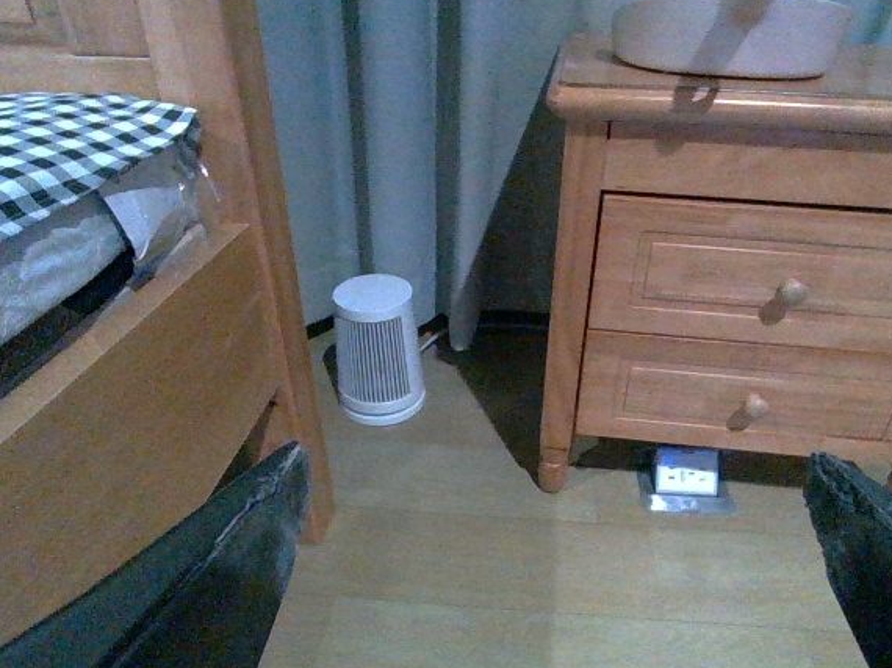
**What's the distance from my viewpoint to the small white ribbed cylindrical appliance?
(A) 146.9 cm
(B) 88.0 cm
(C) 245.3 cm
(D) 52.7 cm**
(B)

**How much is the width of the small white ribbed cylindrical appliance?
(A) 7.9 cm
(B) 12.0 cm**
(B)

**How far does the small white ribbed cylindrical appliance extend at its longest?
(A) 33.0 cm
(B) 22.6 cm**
(B)

